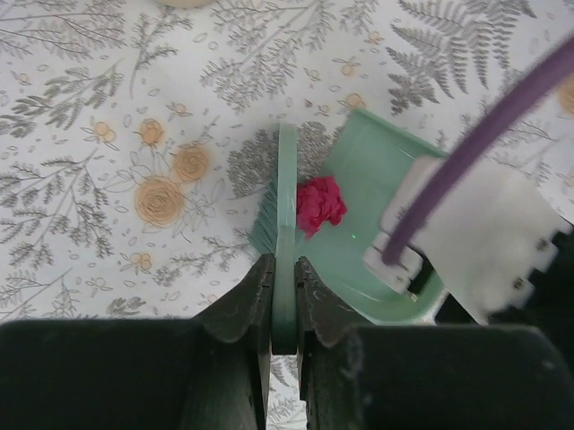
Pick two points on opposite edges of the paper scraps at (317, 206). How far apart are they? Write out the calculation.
Physical span ≈ 3.6 cm
Edges: (307, 180), (324, 222)
Apparent span = √((324 − 307)² + (222 − 180)²) = 45 px
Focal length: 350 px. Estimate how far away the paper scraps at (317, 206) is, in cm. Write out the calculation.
Depth = focal length × physical span / apparent span = 350 × 3.6 / 45 = 28.0 cm
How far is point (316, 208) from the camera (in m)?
0.268
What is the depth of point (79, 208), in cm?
28.1
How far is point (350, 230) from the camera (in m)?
0.293
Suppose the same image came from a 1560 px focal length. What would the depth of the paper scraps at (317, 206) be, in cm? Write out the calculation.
Depth = focal length × physical span / apparent span = 1560 × 3.6 / 45 = 124.8 cm
